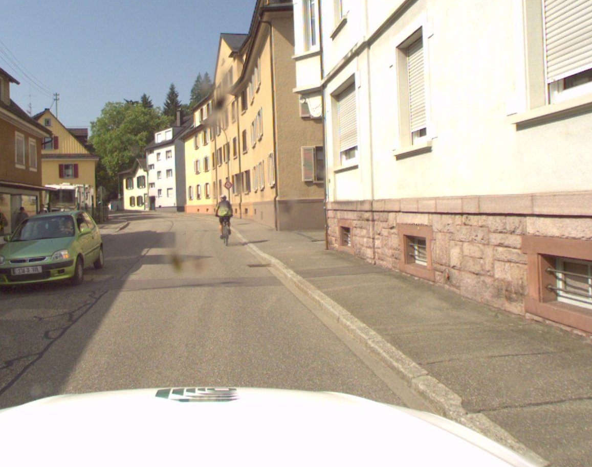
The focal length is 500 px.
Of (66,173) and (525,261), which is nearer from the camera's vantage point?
(525,261)

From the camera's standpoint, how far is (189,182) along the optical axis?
5890 centimetres

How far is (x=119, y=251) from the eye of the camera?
15.5 meters

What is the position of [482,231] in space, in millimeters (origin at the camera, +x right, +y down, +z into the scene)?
(2102, -49, 6550)

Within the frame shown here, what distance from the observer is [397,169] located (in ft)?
29.9

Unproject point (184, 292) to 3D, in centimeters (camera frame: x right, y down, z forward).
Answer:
(-193, 97, 820)

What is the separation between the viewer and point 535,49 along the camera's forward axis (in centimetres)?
567

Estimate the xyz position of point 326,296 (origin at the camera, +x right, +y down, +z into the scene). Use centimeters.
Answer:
(34, 88, 749)

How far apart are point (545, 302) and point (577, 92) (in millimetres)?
2055

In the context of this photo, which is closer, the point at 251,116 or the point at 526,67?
the point at 526,67

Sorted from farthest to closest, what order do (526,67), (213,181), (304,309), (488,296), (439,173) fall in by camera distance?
(213,181), (439,173), (304,309), (488,296), (526,67)

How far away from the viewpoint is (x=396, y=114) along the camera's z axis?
9.03 metres

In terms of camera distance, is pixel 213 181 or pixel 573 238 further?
pixel 213 181

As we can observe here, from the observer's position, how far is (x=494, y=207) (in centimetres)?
626

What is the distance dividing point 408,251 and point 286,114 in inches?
576

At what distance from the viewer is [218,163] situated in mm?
45624

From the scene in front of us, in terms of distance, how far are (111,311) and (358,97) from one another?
687cm

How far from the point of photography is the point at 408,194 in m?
8.74

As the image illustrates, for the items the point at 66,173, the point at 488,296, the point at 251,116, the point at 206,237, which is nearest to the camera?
the point at 488,296

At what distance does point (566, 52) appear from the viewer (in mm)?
5361

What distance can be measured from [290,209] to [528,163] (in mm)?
17005

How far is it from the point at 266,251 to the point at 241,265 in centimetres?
314

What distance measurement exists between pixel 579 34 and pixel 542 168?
4.13ft
